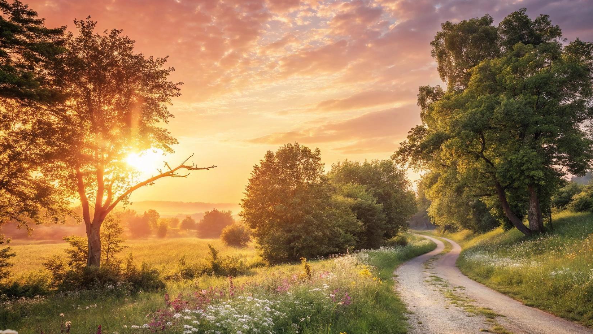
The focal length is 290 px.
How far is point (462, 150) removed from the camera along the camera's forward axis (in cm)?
2254

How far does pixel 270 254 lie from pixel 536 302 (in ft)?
78.1

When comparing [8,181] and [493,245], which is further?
[493,245]

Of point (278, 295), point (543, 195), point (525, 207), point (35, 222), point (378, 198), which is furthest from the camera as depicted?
point (378, 198)

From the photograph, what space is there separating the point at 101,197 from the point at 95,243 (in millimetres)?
2940

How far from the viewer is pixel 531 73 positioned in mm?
21638

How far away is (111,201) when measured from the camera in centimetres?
2037

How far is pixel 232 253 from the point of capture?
40.6 metres

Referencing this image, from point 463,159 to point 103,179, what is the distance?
2729cm

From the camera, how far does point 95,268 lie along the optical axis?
1666 centimetres

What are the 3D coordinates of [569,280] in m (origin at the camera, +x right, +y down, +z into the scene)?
(10.41, 4.32, 10.74)

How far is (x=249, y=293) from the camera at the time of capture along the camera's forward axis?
8.82 meters

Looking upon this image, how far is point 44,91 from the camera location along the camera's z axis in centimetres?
1393

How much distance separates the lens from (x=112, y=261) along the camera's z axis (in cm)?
1962

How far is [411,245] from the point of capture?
4087 cm

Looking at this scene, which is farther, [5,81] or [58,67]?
[58,67]

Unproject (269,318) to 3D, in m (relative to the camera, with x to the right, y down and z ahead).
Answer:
(-0.64, 3.70, 7.09)

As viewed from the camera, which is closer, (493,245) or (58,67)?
(58,67)

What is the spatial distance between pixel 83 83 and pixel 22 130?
14.3 ft

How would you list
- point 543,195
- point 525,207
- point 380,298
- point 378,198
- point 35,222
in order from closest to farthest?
point 380,298, point 35,222, point 543,195, point 525,207, point 378,198

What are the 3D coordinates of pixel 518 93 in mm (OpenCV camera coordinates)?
(16683, -5489, 21253)

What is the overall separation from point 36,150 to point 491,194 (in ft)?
111

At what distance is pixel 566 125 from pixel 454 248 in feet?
99.5
